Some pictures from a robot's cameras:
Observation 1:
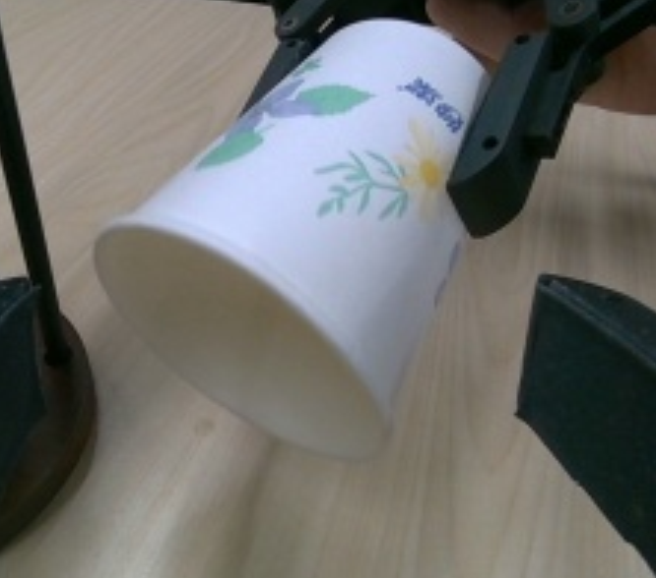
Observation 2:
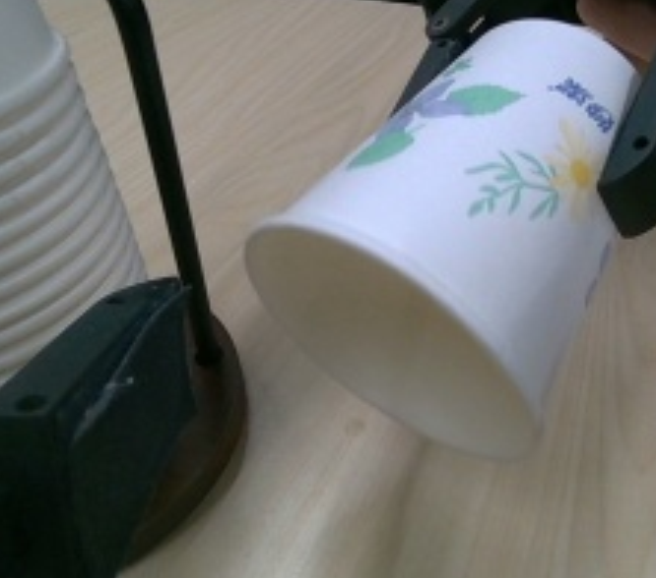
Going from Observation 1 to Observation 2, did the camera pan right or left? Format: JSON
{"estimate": "left"}
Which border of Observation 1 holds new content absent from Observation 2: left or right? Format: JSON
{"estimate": "right"}
